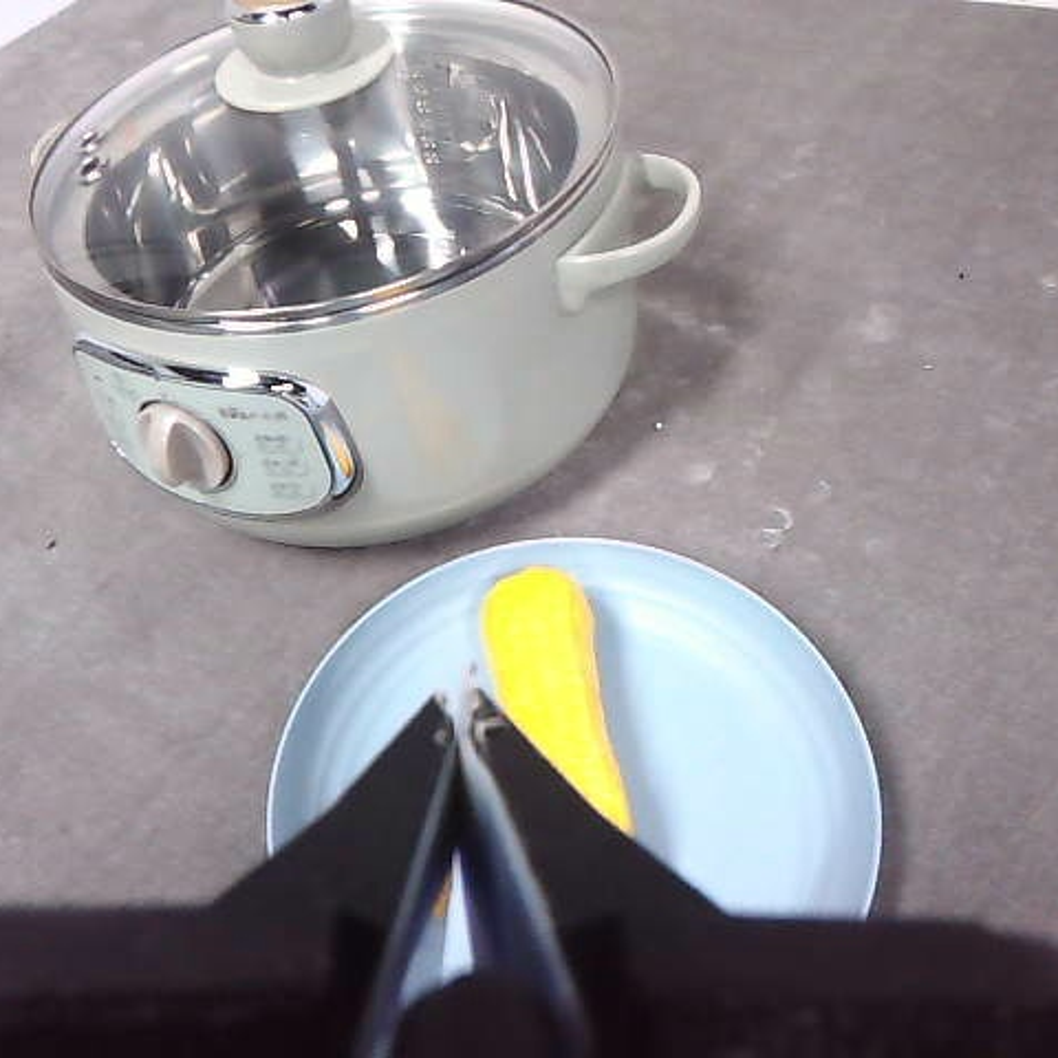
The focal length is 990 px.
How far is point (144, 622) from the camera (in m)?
0.431
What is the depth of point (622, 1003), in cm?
5.9
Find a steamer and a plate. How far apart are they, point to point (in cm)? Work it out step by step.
Steamer: pixel (400, 422), depth: about 36.1 cm
Plate: pixel (730, 752), depth: about 34.9 cm
Gap in the image plane: about 16.5 cm
Depth gap = 36.1 - 34.9 = 1.2 cm
Distance = sqrt(gap in the image plane^2 + depth gap^2) = sqrt(16.5^2 + 1.2^2) = 16.5 cm
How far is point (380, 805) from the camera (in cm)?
9.7
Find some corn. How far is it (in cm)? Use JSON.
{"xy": [552, 684], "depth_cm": 33.7}
